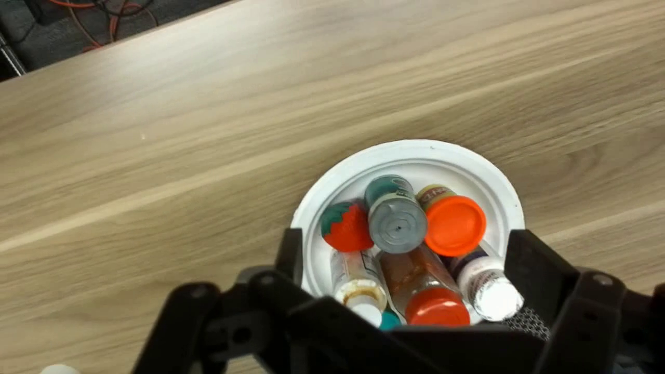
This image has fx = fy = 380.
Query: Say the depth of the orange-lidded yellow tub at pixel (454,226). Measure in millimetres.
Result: The camera is 302 mm from the orange-lidded yellow tub at pixel (454,226).
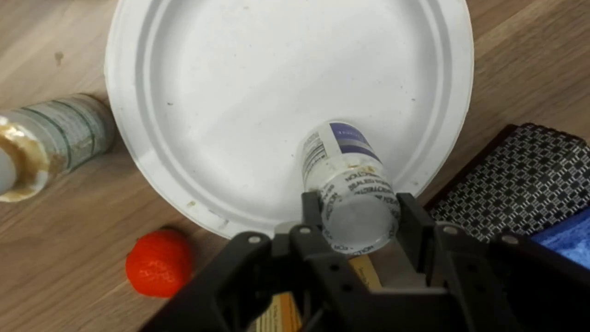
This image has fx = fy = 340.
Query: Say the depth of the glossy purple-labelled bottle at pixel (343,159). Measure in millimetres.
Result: The camera is 169 mm from the glossy purple-labelled bottle at pixel (343,159).
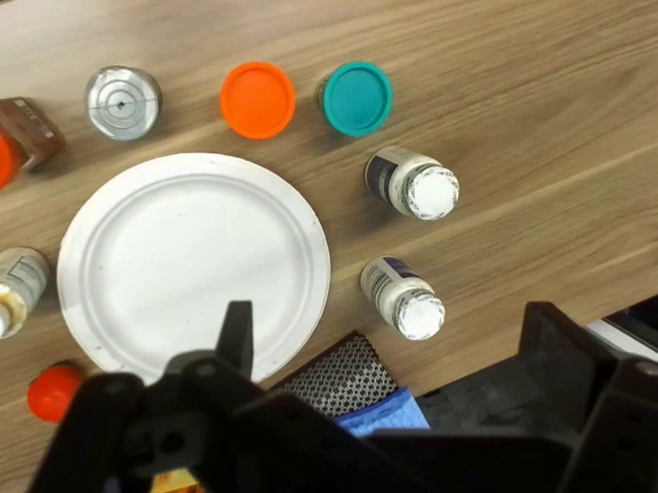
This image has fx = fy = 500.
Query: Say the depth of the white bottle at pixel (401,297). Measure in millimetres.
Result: The camera is 397 mm from the white bottle at pixel (401,297).
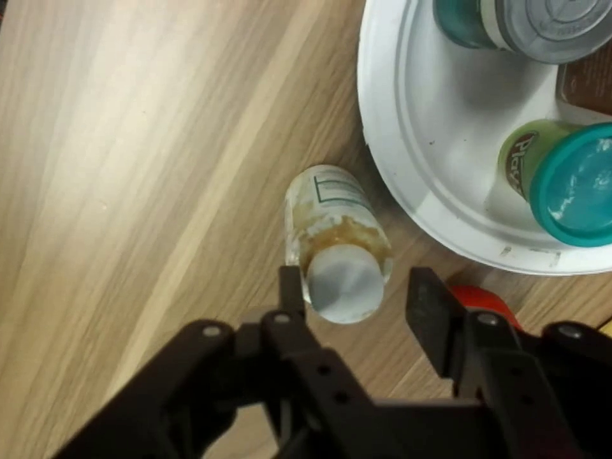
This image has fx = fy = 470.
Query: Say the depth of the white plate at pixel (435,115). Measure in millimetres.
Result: The camera is 233 mm from the white plate at pixel (435,115).
